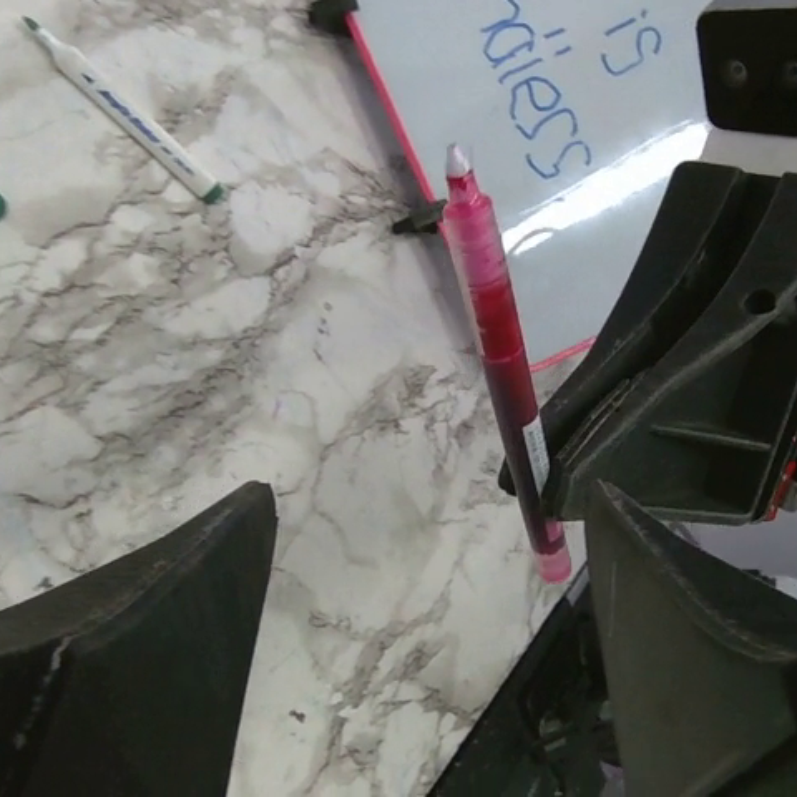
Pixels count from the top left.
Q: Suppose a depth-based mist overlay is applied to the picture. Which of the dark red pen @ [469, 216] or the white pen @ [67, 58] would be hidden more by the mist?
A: the white pen
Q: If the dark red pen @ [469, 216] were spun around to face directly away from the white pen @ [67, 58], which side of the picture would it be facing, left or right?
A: right
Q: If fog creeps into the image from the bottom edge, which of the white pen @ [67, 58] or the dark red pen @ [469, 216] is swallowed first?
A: the dark red pen
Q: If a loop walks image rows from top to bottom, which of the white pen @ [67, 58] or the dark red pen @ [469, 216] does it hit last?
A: the dark red pen
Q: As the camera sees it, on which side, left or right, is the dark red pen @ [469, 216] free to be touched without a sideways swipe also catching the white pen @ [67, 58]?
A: right
